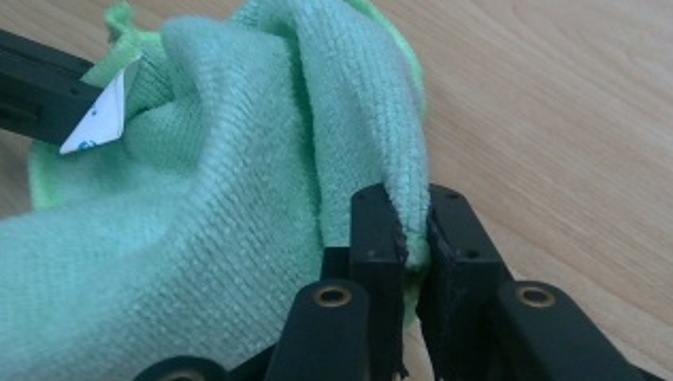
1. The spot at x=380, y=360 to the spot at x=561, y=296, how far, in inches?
1.2 in
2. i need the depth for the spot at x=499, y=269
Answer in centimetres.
7.2 cm
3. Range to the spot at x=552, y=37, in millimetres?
192 mm
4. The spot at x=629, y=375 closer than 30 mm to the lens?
No
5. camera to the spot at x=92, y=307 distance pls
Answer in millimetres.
90 mm
